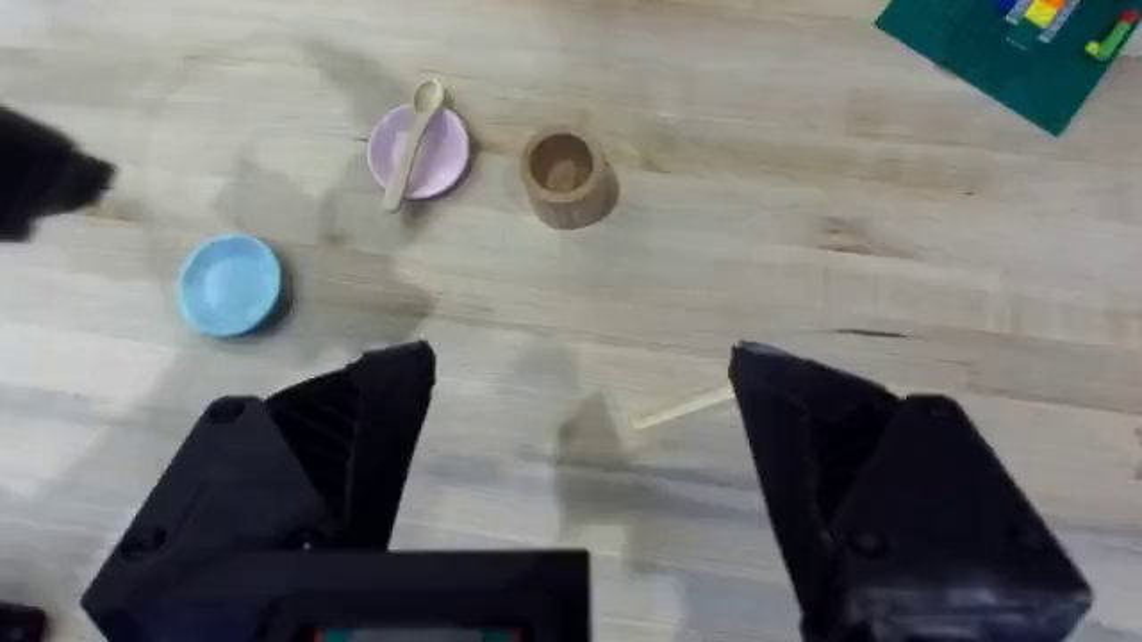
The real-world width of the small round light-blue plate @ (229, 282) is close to 7.9cm.
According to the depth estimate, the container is 47.8cm from the camera.
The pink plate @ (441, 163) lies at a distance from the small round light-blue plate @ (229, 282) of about 18.6cm.
